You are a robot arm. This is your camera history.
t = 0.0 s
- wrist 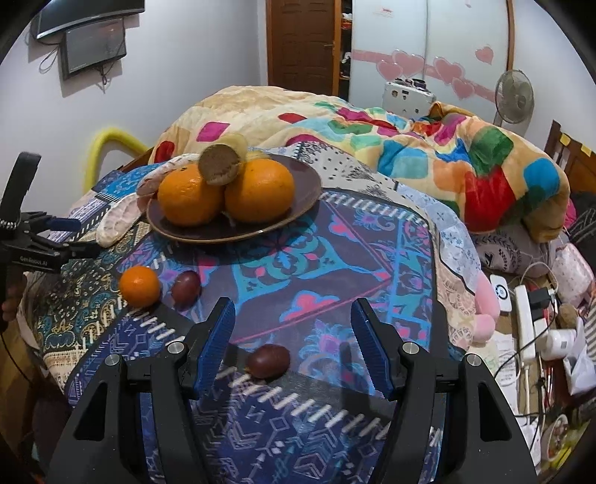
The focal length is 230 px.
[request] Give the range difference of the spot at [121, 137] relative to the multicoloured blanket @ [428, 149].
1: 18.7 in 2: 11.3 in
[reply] 1
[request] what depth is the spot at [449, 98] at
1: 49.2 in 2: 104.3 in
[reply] 1
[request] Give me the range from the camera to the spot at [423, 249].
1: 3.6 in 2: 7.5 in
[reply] 2
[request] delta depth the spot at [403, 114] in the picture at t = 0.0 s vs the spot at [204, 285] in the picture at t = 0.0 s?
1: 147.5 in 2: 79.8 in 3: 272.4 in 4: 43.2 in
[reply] 4
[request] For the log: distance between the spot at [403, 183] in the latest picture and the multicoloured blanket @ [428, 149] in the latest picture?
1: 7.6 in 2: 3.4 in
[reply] 1
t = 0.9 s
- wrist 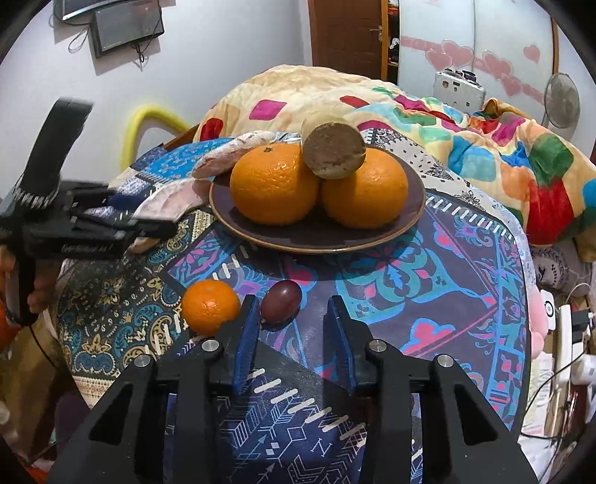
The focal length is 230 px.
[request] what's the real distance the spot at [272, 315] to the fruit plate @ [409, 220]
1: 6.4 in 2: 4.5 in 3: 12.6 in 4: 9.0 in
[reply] 2
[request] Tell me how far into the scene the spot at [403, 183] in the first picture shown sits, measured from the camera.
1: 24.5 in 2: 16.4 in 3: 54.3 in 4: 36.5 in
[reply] 2
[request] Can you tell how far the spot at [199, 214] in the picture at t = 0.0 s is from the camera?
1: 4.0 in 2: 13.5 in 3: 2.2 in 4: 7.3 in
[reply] 4
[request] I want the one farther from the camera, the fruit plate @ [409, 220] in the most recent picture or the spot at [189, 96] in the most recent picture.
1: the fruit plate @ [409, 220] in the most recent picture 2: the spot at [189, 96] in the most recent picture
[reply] 2
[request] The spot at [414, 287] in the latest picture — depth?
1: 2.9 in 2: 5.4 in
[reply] 2
